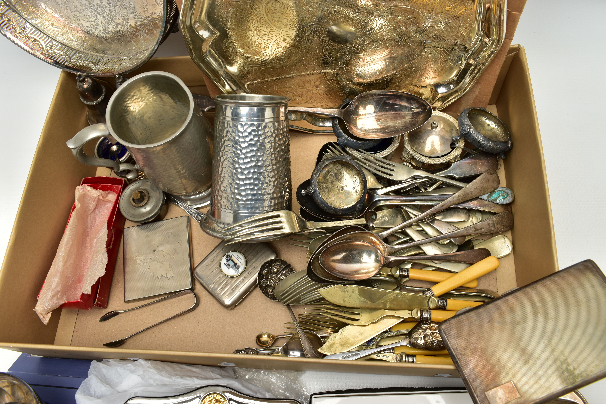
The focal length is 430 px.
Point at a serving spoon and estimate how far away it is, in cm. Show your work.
Location: (389, 199)
Endpoints: (298, 201), (502, 204)
Apparent span = √((502 − 298)² + (204 − 201)²) = 204 px
True span ≈ 21.5 cm
Depth = focal length × true span ÷ apparent span = 430 × 21.5 ÷ 204 = 45.3 cm
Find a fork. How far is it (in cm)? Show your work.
Location: (297, 224)
Endpoints: (225, 229), (403, 216)
Apparent span = √((403 − 225)² + (229 − 216)²) = 178 px
True span ≈ 16.8 cm
Depth = focal length × true span ÷ apparent span = 430 × 16.8 ÷ 178 = 40.6 cm
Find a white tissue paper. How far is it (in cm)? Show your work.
Location: (79, 252)
Endpoints: (46, 323), (103, 191)
Apparent span = √((103 − 46)² + (323 − 191)²) = 144 px
True span ≈ 15.6 cm
Depth = focal length × true span ÷ apparent span = 430 × 15.6 ÷ 144 = 46.6 cm
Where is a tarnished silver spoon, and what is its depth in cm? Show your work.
Location: (379, 114)
Endpoints: (289, 110), (431, 112)
Apparent span = √((431 − 289)² + (112 − 110)²) = 142 px
True span ≈ 15.5 cm
Depth = focal length × true span ÷ apparent span = 430 × 15.5 ÷ 142 = 46.9 cm
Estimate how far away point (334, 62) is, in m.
0.463
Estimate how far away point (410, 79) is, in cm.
47.6
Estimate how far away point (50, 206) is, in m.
0.468
